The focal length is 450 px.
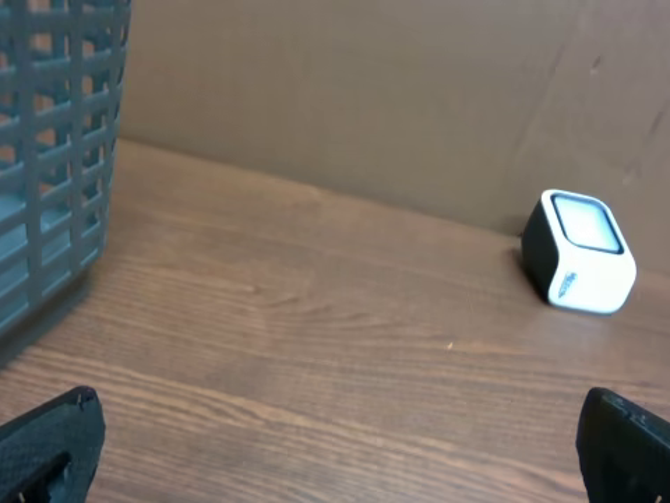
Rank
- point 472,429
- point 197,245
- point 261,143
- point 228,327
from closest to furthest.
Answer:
point 472,429
point 228,327
point 197,245
point 261,143

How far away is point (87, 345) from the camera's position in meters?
0.303

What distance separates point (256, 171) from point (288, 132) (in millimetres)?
69

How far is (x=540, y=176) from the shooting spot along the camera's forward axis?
59.1 centimetres

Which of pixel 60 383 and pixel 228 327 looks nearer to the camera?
pixel 60 383

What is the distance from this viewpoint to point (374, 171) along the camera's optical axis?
24.28 inches

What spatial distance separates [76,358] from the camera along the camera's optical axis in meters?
0.292

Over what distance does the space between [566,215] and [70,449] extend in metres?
0.523

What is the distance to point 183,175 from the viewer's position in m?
0.563

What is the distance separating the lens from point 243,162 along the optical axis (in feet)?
2.081

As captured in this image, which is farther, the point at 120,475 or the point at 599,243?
the point at 599,243

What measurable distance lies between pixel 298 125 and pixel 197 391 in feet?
1.325

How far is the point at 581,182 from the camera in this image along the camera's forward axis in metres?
0.588

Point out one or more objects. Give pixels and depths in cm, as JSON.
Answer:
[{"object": "white barcode scanner", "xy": [579, 250], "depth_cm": 46.3}]

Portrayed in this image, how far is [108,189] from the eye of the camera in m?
0.312

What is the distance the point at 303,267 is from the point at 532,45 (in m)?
0.369

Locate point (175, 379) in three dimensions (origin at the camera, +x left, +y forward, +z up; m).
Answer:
(0.105, 0.295, -0.084)

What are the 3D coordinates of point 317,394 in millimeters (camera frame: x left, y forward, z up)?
(12, 310, -98)
